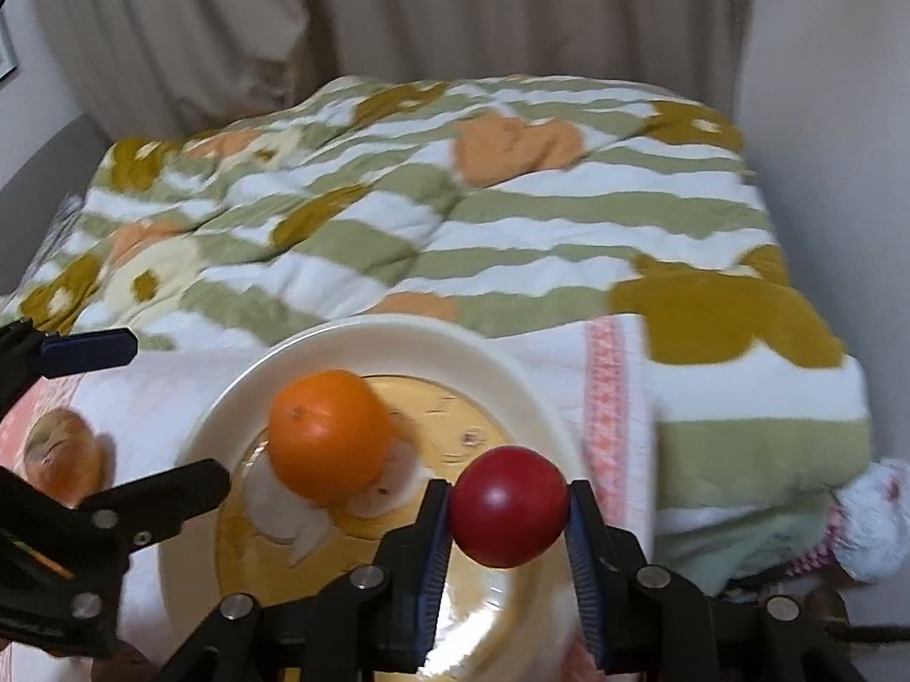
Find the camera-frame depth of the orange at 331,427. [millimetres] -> Its depth is about 163 millimeters.
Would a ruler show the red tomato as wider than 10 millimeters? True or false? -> True
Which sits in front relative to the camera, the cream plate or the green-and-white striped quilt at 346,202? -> The cream plate is nearer the lens.
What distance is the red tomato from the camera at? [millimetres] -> Its depth is about 106 millimeters.
